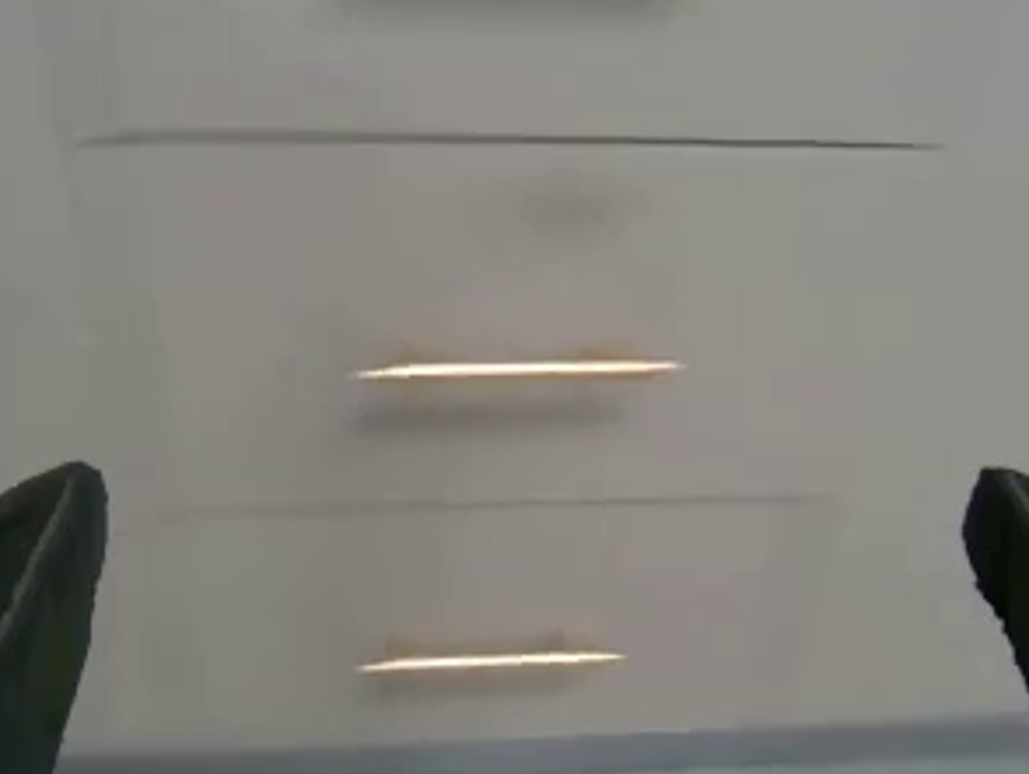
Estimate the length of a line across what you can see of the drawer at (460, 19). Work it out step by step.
True size ≈ 44.7 cm
Edge pixels: (40, 19), (981, 19)
Size in pixels = 981 − 40 = 941 px
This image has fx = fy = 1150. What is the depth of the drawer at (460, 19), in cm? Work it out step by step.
Depth = focal length × true size ÷ size in pixels = 1150 × 44.7 ÷ 941 = 54.6 cm
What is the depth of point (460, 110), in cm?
55.8
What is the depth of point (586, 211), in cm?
60.3
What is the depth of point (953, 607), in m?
0.855
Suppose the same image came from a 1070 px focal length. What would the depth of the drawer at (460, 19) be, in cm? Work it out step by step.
Depth = focal length × true size ÷ size in pixels = 1070 × 44.7 ÷ 941 = 50.8 cm
